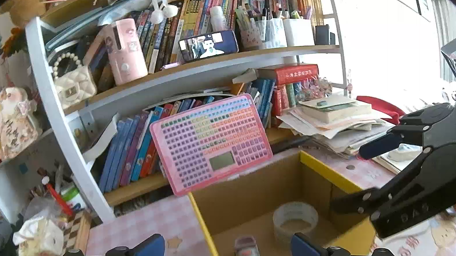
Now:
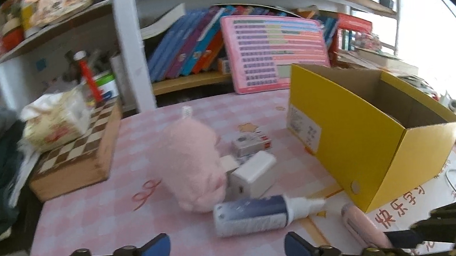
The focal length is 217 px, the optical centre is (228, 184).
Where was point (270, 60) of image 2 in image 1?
[201, 156]
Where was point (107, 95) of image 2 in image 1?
[76, 207]
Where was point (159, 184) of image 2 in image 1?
out of view
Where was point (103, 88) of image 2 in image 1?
[71, 202]
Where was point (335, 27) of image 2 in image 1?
[272, 90]
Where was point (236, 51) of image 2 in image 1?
[167, 157]
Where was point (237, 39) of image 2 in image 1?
[167, 144]
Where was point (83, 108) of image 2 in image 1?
[56, 232]
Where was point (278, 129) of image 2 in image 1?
[196, 243]
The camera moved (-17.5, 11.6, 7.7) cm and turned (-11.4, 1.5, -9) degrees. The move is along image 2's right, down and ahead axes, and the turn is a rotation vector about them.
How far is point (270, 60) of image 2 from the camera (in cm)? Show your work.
Match in image 1: (201, 156)
Lens distortion: too large to triangulate
Depth by eye ≈ 48.6 cm
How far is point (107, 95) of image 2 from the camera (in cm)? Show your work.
Match in image 1: (76, 207)
Lens distortion: too large to triangulate
Depth by eye ≈ 45.9 cm
